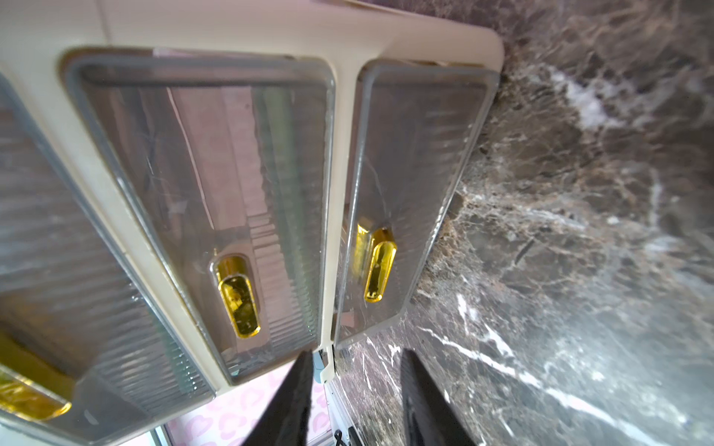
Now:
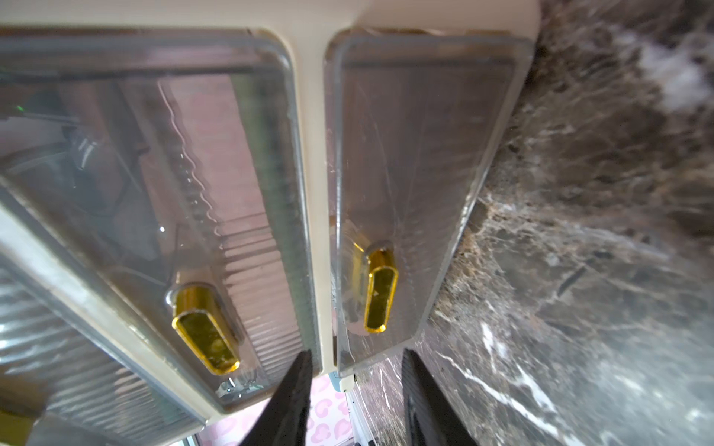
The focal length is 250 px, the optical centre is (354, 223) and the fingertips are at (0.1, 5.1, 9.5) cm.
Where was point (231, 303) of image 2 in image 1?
[258, 274]
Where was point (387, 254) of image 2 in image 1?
[387, 232]
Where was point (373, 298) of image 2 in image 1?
[374, 269]
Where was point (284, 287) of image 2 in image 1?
[298, 263]
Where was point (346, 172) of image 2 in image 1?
[362, 163]
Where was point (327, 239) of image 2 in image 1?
[340, 221]
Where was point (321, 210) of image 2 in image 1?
[340, 194]
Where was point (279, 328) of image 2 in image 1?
[290, 301]
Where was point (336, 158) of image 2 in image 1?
[358, 153]
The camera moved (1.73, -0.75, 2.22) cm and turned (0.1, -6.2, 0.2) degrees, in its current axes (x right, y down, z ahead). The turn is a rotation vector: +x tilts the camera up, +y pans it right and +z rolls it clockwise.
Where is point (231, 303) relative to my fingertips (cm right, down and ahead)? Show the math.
In image 1: (258, 274)
Lens distortion: small
Corrected for the turn = (258, 274) rotated by (-0.1, 6.2, -0.2) degrees = (288, 273)
Parallax in x = 288 - 231 = 57 px
Pixels from centre = 288 - 354 = -66 px
Depth = (focal length * move right - pixels from centre * move ahead) / parallax = (250 * 1.73 - (-66) * 2.22) / 57 = (432.5 - (-146.52)) / 57 = 579.02 / 57 = 10.2 cm
Right of the camera: about -5.0 cm
Down from the camera: about 3.1 cm
Offset = (right, down, depth) - fingertips = (-5.0, 3.1, 10.2) - (0.1, 5.1, 9.5) = (-5.1, -2.0, 0.7) cm
Between the fingers? no
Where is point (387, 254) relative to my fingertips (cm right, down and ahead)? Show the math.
In image 1: (387, 232)
Lens distortion: small
Corrected for the turn = (387, 232) rotated by (-0.1, 6.2, -0.2) degrees = (415, 232)
Parallax in x = 415 - 387 = 28 px
Pixels from centre = 415 - 354 = 61 px
Depth = (focal length * move right - pixels from centre * move ahead) / parallax = (250 * 1.73 - 61 * 2.22) / 28 = (432.5 - 135.42) / 28 = 297.08 / 28 = 10.6 cm
Right of the camera = (x - centre x) * depth / focal length = (387 - 354) * 10.6 / 250 = 1.4 cm
Down from the camera = (y - centre y) * depth / focal length = (254 - 223) * 10.6 / 250 = 1.3 cm
Offset = (right, down, depth) - fingertips = (1.4, 1.3, 10.6) - (0.1, 5.1, 9.5) = (1.3, -3.8, 1.1) cm
Between the fingers? no
